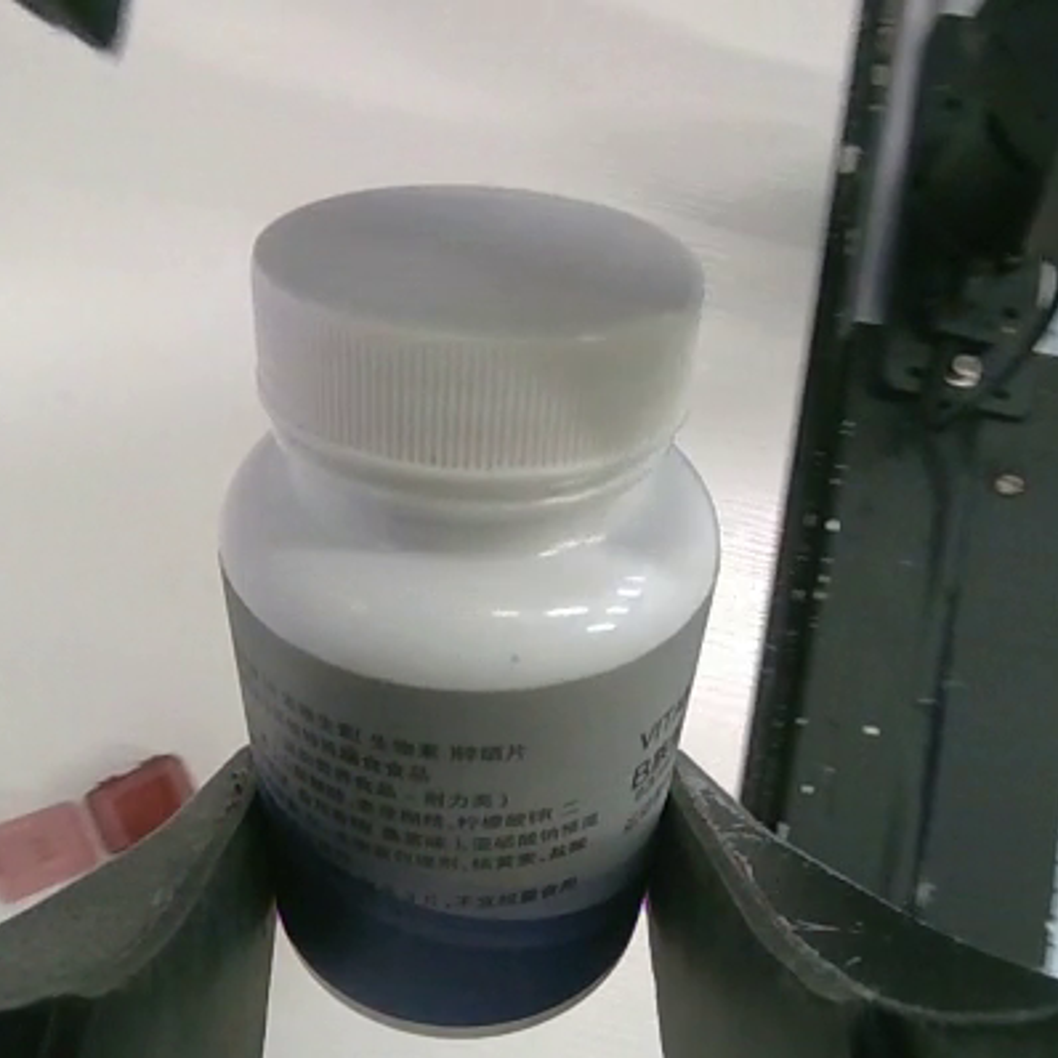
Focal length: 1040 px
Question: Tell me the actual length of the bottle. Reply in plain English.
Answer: About 0.098 m, I think.

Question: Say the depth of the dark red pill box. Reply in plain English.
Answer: The camera is 0.390 m from the dark red pill box.

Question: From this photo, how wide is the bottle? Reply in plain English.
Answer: That'd be about 0.048 m.

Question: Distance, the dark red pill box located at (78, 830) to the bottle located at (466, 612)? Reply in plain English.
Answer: Close to 0.344 m.

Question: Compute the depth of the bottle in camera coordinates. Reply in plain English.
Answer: 0.091 m or so.

